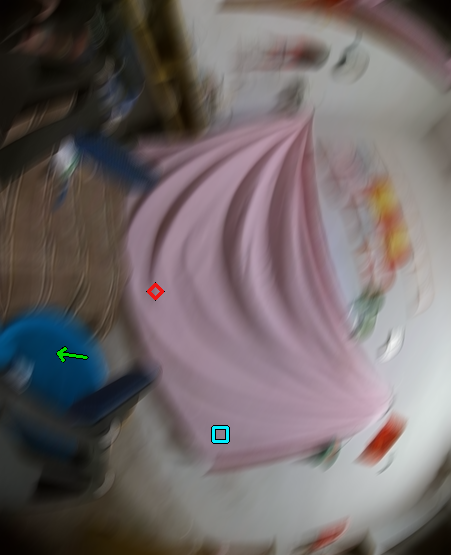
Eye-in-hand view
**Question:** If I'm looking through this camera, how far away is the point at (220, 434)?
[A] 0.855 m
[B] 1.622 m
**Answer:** [A]

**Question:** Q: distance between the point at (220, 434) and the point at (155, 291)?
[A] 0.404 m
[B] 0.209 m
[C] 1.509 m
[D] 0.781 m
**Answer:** [D]

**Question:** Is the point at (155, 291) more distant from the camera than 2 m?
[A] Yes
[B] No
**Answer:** [B]

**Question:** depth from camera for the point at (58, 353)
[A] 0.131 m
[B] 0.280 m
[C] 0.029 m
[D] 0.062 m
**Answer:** [B]

